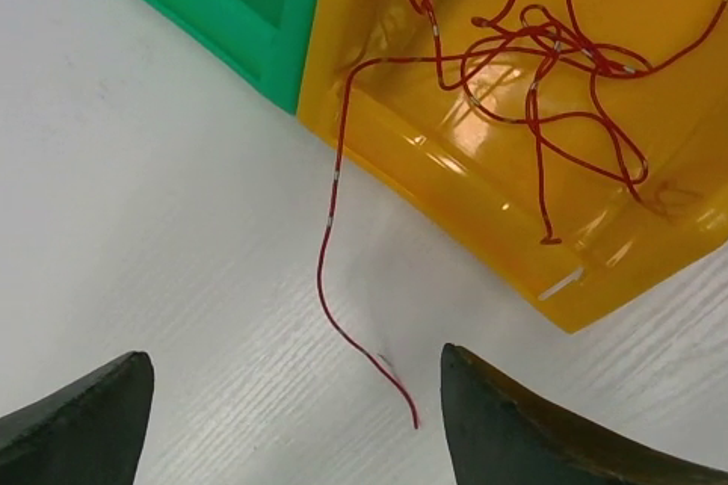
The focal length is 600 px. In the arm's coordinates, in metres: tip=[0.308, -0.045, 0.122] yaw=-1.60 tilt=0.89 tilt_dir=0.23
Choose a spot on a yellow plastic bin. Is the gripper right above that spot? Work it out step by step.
Yellow plastic bin: pixel (710, 185)
Going straight down, the gripper lands at: (376, 328)
Gap right in the image: about 0.099 m
Gap up in the image: about 0.043 m
Image right, in the arm's axes = (cos(yaw), sin(yaw)) = (cos(-1.60), sin(-1.60)) = (-0.029, -1.000)
Image up, in the arm's axes = (-sin(yaw), cos(yaw)) = (1.000, -0.029)
Move = gap right * image right + gap up * image up = 0.099 * (-0.029, -1.000) + 0.043 * (1.000, -0.029) = (0.040, -0.100) m
Goal = tip + move = (0.308, -0.045) + (0.040, -0.100) = (0.348, -0.145) m
Length of the move = sqrt(0.040^2 + (-0.100)^2) = 0.108 m
Lined up (within 0.02 m)? 0.108 >= 0.02, so no
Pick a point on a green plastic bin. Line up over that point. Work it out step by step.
Green plastic bin: pixel (249, 18)
Going straight down, the gripper lands at: (376, 328)
Gap right in the image: about -0.030 m
Gap up in the image: about 0.107 m
Image right, in the arm's axes = (cos(yaw), sin(yaw)) = (cos(-1.60), sin(-1.60)) = (-0.029, -1.000)
Image up, in the arm's axes = (-sin(yaw), cos(yaw)) = (1.000, -0.029)
Move = gap right * image right + gap up * image up = -0.030 * (-0.029, -1.000) + 0.107 * (1.000, -0.029) = (0.108, 0.027) m
Goal = tip + move = (0.308, -0.045) + (0.108, 0.027) = (0.416, -0.018) m
Length of the move = sqrt(0.108^2 + 0.027^2) = 0.111 m
Lined up before moving (within 0.02 m)? 0.111 >= 0.02, so no
